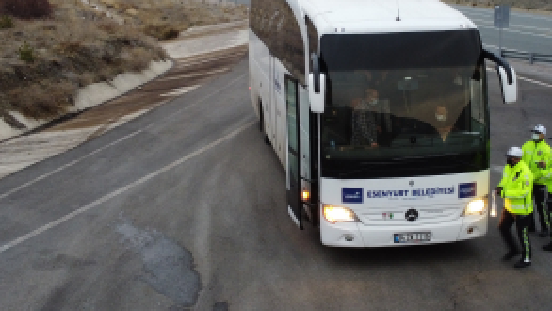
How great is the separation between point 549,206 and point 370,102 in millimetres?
3264

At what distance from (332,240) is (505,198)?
2428mm

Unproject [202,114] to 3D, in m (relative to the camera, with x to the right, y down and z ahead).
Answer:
(-2.06, -1.18, 23.33)

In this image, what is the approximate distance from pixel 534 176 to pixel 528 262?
4.36 feet

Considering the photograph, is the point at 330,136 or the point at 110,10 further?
the point at 110,10

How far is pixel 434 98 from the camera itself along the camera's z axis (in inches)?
420

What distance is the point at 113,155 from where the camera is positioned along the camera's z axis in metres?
18.6

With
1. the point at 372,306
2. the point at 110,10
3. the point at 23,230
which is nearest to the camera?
the point at 372,306

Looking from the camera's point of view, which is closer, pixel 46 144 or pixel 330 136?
pixel 330 136

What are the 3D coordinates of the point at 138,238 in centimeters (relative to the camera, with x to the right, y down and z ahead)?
(-208, 125, 1278)

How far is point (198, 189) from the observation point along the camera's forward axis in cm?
1544

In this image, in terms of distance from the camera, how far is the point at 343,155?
1057 centimetres

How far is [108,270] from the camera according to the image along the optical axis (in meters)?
11.4

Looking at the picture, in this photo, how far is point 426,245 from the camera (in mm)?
12013

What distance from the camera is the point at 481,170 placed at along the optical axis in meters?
10.7

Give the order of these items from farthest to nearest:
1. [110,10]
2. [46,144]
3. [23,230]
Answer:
[110,10]
[46,144]
[23,230]

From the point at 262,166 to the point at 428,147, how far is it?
6.70m

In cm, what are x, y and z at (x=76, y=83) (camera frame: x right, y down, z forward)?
(-619, -225, 2594)

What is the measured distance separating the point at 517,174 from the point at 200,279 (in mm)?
4433

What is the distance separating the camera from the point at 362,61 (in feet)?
35.4

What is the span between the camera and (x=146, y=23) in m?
46.2

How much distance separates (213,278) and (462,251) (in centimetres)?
357

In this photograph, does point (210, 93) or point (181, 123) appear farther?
point (210, 93)
